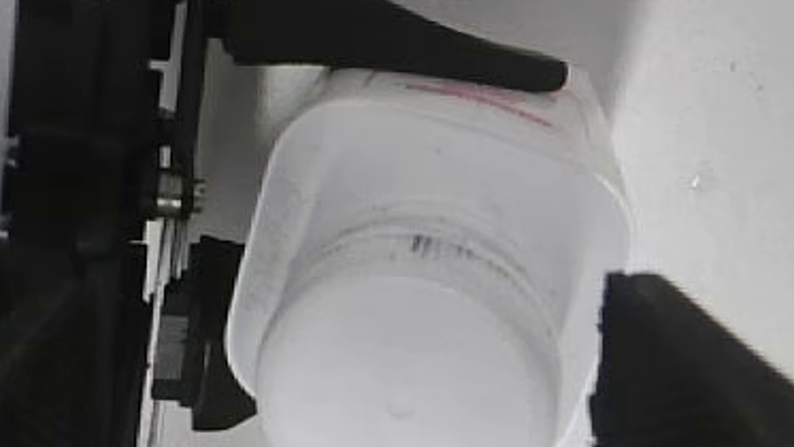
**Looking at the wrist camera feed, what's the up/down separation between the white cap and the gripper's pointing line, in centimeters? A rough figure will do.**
1 centimetre down.

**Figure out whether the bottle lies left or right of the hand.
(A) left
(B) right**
(B) right

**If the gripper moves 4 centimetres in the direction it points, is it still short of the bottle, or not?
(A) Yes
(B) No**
(B) No

